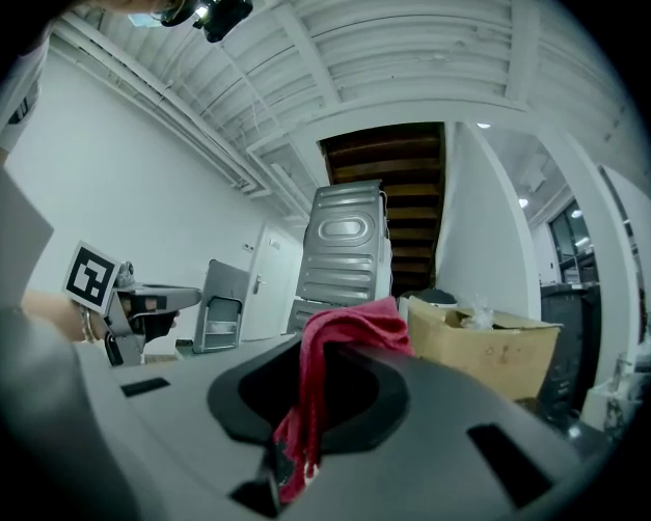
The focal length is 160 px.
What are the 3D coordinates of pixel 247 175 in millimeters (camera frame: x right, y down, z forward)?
(-1009, -1118, 1768)

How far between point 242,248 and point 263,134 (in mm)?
1563

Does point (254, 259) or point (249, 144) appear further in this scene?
point (254, 259)

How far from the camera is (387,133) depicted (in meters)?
1.308

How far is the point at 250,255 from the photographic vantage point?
229.2cm

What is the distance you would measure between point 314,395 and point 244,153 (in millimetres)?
2291

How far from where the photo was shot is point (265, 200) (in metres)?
2.519

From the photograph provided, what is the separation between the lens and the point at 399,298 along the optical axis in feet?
4.878

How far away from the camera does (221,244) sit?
1.838 meters

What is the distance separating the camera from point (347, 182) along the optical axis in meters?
1.706

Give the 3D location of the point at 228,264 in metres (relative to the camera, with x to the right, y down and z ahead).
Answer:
(-1.329, 0.051, 1.941)

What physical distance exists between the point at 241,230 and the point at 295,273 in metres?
1.545

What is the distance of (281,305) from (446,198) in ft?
10.119

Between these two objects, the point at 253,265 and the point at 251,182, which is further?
the point at 253,265

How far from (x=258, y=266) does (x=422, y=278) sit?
261.6cm

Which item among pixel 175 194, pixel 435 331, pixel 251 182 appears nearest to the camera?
pixel 435 331

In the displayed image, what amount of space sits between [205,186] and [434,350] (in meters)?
2.522

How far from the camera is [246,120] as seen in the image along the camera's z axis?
1273 mm

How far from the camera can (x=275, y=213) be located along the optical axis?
276.3 centimetres

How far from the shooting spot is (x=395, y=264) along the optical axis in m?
2.270

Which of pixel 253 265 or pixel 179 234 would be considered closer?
pixel 179 234

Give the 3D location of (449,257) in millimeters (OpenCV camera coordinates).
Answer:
(1427, -29, 1564)

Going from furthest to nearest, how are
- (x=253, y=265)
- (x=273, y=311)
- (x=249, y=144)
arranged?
(x=273, y=311)
(x=253, y=265)
(x=249, y=144)
